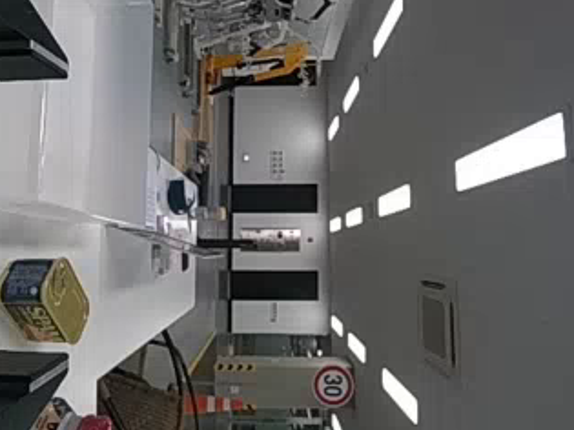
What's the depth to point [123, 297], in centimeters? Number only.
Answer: 97.2
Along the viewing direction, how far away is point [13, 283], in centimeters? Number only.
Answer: 35.2
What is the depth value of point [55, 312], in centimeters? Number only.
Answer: 37.0
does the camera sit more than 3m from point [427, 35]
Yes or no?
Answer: yes
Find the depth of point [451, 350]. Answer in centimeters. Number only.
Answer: 362.7
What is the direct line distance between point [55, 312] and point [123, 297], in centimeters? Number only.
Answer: 64.2
